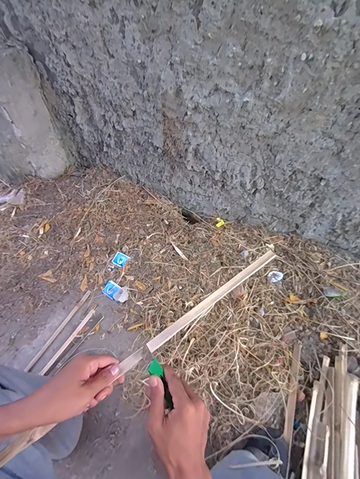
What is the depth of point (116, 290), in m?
0.931
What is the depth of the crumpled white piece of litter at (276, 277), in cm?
94.9
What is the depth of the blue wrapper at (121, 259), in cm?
101.7
